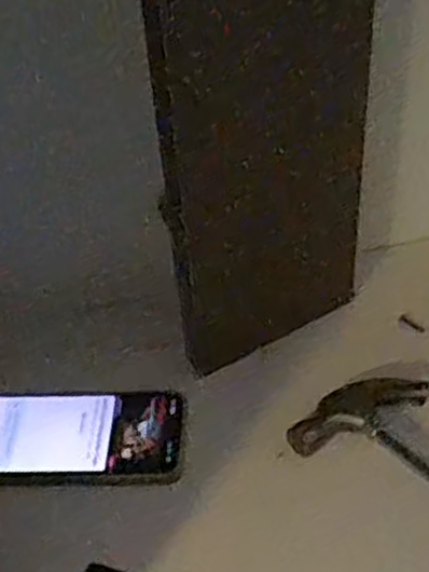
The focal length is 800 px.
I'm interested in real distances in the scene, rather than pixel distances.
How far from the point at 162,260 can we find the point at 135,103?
4.33 inches

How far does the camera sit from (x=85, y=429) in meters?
0.562

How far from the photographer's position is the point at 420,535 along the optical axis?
49.6 centimetres

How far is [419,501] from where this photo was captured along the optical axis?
506 millimetres

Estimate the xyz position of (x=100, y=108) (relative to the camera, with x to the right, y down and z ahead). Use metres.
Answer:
(-0.079, -0.121, 0.577)

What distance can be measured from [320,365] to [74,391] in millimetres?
187

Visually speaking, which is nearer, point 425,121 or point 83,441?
point 83,441

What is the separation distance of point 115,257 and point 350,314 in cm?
19.2

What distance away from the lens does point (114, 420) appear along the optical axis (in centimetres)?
56.4

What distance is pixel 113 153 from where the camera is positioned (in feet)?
1.910

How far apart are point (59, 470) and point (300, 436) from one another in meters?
0.169

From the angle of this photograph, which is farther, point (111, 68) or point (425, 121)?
point (425, 121)

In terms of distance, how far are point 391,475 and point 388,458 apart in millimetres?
12

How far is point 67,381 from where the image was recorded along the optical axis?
594mm

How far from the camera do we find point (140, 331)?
1.964 feet

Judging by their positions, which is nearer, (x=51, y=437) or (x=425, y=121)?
(x=51, y=437)

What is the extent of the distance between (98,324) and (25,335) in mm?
55

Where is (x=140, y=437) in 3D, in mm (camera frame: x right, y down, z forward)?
(-52, 106, 549)

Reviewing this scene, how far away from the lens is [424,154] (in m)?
0.749

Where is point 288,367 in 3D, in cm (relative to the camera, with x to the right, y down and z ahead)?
(5.6, 6.2, 60.1)

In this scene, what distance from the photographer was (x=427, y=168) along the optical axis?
2.463 feet
